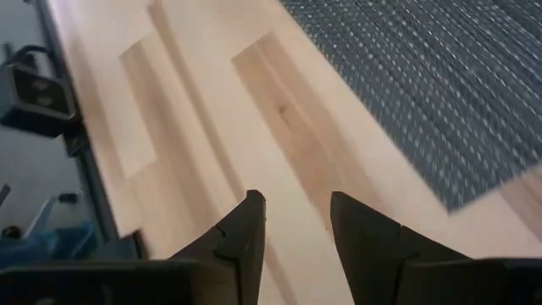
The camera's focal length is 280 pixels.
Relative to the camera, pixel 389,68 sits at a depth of 176 mm.
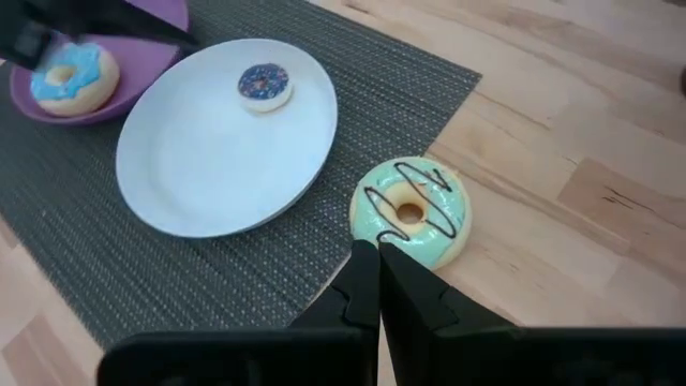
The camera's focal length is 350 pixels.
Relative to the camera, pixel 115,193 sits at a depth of 315 mm.
